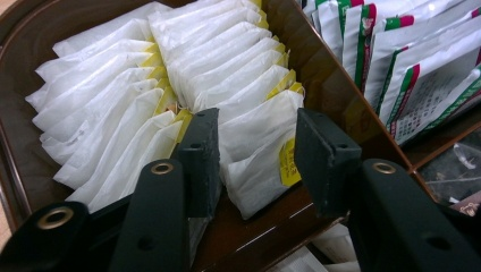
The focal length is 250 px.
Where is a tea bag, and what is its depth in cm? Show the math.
Position in the image: (91, 162)
Edges: (70, 187), (156, 88)
Size in pixels = √((156 - 70)² + (187 - 88)²) = 131 px
Actual size ≈ 5.3 cm
Distance = focal length · actual size / size in pixels = 250 · 5.3 / 131 = 10.1 cm
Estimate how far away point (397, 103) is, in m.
0.12
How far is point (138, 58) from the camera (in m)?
0.11
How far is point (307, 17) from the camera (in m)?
0.12
